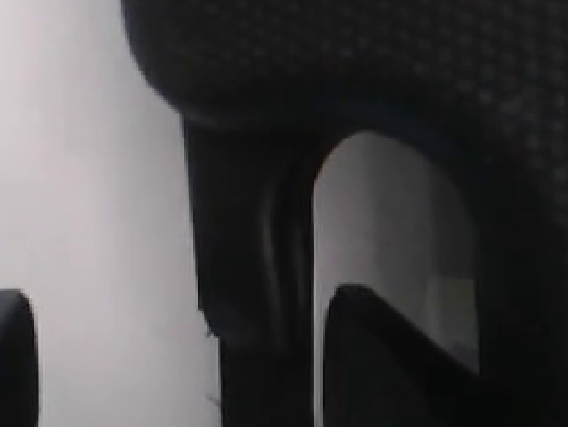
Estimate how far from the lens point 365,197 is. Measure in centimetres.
14 cm

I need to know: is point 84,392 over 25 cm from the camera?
no

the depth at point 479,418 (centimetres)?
9 cm

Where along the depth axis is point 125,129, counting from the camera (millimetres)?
148 mm

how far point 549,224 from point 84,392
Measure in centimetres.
11 cm

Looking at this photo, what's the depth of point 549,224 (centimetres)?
8 cm

